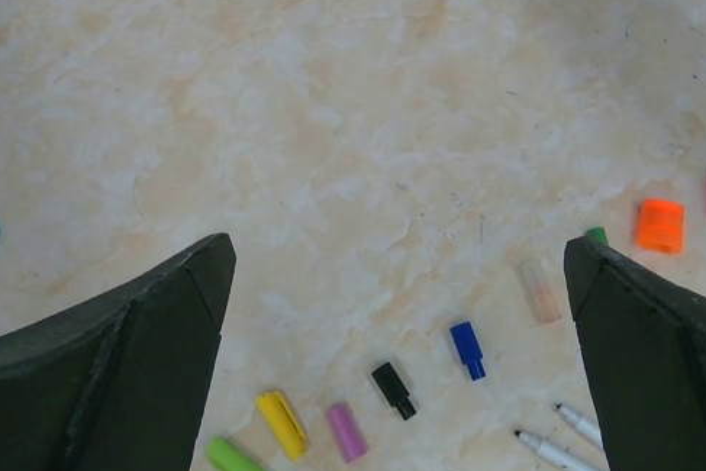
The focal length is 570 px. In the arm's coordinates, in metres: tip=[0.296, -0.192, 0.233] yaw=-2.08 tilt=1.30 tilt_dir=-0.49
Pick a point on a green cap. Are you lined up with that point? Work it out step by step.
Green cap: at (223, 454)
Where the gripper would land, going straight down: (429, 356)
Error right in the image ~ -0.119 m
Error up in the image ~ -0.055 m
Image right, in the arm's axes = (cos(yaw), sin(yaw)) = (cos(-2.08), sin(-2.08)) = (-0.487, -0.873)
Image up, in the arm's axes = (-sin(yaw), cos(yaw)) = (0.873, -0.487)
Move = error right * image right + error up * image up = -0.119 * (-0.487, -0.873) + (-0.055) * (0.873, -0.487) = (0.010, 0.131) m
Goal = tip + move = (0.296, -0.192) + (0.010, 0.131) = (0.306, -0.061) m
Distance to move = sqrt(0.010**2 + 0.131**2) = 0.131 m
Lined up (within 0.02 m)? 0.131 >= 0.02, so no
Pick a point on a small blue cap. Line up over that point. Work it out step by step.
Small blue cap: at (466, 341)
Where the gripper would land, going straight down: (429, 356)
Error right in the image ~ 0.022 m
Error up in the image ~ 0.008 m
Image right, in the arm's axes = (cos(yaw), sin(yaw)) = (cos(-2.08), sin(-2.08)) = (-0.487, -0.873)
Image up, in the arm's axes = (-sin(yaw), cos(yaw)) = (0.873, -0.487)
Move = error right * image right + error up * image up = 0.022 * (-0.487, -0.873) + 0.008 * (0.873, -0.487) = (-0.004, -0.023) m
Goal = tip + move = (0.296, -0.192) + (-0.004, -0.023) = (0.292, -0.215) m
Distance to move = sqrt((-0.004)**2 + (-0.023)**2) = 0.023 m
Lined up to begin with (within 0.02 m)? 0.023 >= 0.02, so no
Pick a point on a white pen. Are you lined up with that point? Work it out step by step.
White pen: at (579, 468)
Where the gripper would land, going straight down: (429, 356)
Error right in the image ~ 0.082 m
Error up in the image ~ -0.062 m
Image right, in the arm's axes = (cos(yaw), sin(yaw)) = (cos(-2.08), sin(-2.08)) = (-0.487, -0.873)
Image up, in the arm's axes = (-sin(yaw), cos(yaw)) = (0.873, -0.487)
Move = error right * image right + error up * image up = 0.082 * (-0.487, -0.873) + (-0.062) * (0.873, -0.487) = (-0.094, -0.041) m
Goal = tip + move = (0.296, -0.192) + (-0.094, -0.041) = (0.202, -0.233) m
Distance to move = sqrt((-0.094)**2 + (-0.041)**2) = 0.103 m
Lined up (within 0.02 m)? 0.103 >= 0.02, so no
